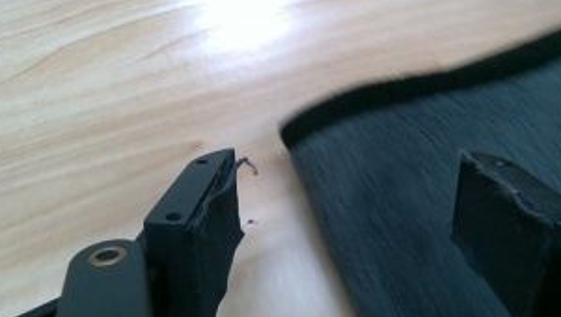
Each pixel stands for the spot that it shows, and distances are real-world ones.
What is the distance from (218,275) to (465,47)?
14.1cm

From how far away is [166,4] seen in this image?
0.18 meters

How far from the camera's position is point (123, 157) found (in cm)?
14.1

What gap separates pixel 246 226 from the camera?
12.7 cm

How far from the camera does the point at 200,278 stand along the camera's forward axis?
73 mm

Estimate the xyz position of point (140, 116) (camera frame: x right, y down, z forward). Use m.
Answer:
(-0.050, -0.015, 0.150)

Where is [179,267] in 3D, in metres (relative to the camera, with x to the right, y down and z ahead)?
(-0.018, 0.019, 0.072)

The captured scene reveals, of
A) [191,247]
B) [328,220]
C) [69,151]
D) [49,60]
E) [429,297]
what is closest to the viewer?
[191,247]

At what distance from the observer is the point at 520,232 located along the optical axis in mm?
72

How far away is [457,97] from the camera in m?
0.15

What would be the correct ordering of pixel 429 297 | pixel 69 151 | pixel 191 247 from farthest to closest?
pixel 69 151 > pixel 429 297 > pixel 191 247

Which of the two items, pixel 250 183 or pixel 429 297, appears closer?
pixel 429 297

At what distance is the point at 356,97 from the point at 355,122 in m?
0.01

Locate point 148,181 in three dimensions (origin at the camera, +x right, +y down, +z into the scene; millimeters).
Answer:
(-43, 8, 136)

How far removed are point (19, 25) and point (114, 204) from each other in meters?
0.10

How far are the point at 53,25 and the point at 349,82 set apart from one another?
0.406 feet

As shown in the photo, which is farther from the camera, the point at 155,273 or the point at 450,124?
the point at 450,124

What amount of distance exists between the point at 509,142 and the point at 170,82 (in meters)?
0.12

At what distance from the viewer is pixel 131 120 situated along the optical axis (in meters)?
0.15

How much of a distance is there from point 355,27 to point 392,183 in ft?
0.27

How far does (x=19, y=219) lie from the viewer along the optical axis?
0.13 metres

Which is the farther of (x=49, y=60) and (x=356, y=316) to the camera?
(x=49, y=60)

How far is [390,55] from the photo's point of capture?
16.4 centimetres
